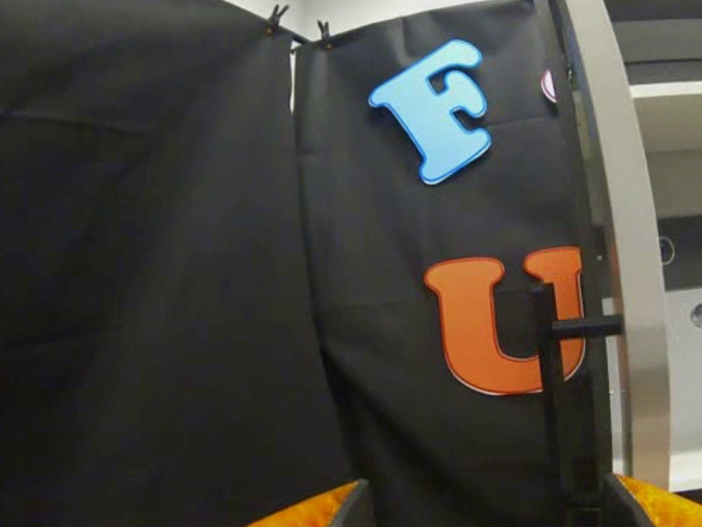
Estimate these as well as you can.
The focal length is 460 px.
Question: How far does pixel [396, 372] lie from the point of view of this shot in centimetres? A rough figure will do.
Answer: approximately 80 cm

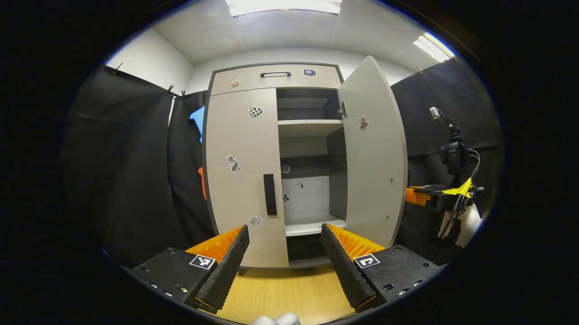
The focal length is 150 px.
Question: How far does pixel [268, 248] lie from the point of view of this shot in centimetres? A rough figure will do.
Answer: approximately 45 cm

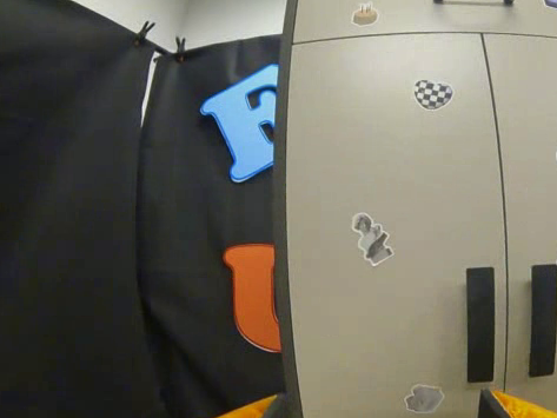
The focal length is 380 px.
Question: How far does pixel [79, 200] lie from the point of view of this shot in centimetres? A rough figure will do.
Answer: approximately 83 cm

